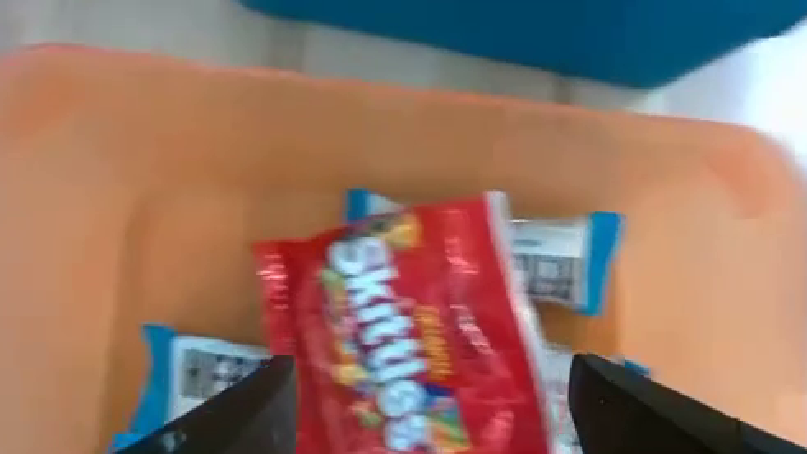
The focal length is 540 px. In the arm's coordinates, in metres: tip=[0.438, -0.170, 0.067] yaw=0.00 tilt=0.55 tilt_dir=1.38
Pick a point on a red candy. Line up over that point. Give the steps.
Red candy: at (395, 305)
Where the gripper would land: (428, 384)
Gap right in the picture ≈ -0.008 m
Gap up in the picture ≈ 0.020 m
Picture right, in the arm's axes = (cos(yaw), sin(yaw)) = (cos(0.00), sin(0.00)) = (1.000, 0.000)
Picture up, in the arm's axes = (-sin(yaw), cos(yaw)) = (0.000, 1.000)
Move = gap right * picture right + gap up * picture up = -0.008 * (1.000, 0.000) + 0.020 * (0.000, 1.000) = (-0.008, 0.020) m
New position = tip + move = (0.438, -0.170) + (-0.008, 0.020) = (0.430, -0.150) m
Length of the move = sqrt((-0.008)^2 + 0.020^2) = 0.022 m
Lined up before moving (within 0.02 m)? 0.022 >= 0.02, so no
